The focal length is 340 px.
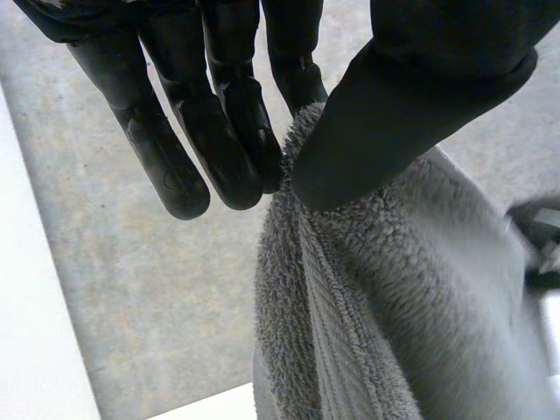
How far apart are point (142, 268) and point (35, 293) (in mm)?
192

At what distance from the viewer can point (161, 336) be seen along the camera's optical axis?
742 mm

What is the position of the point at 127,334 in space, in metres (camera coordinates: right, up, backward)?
(-0.329, -0.261, -0.731)

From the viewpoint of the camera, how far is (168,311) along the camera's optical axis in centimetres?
74.4

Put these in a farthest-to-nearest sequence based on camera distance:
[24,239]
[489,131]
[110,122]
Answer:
[489,131] > [110,122] > [24,239]

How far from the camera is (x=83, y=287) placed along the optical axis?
0.72m

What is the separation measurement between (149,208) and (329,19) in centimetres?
60.4

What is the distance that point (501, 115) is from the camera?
876mm

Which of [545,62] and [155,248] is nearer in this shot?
[155,248]

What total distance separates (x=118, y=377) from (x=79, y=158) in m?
0.47

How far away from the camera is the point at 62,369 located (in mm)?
626

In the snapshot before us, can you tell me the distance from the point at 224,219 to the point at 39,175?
39.1 centimetres

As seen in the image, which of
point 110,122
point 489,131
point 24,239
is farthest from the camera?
point 489,131

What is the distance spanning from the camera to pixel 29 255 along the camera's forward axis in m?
0.62

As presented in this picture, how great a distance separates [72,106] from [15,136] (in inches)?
4.91

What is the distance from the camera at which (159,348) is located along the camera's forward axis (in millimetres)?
741

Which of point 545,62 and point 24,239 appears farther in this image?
point 545,62

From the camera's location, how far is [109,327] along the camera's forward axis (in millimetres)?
725

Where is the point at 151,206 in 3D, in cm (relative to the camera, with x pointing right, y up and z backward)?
(-27.8, 1.3, -74.0)

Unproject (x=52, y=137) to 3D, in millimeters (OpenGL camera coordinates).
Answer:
(-476, 157, -711)

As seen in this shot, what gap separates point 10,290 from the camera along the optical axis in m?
0.55

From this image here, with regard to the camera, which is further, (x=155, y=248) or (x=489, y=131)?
(x=489, y=131)

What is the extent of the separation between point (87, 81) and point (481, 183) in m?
0.95
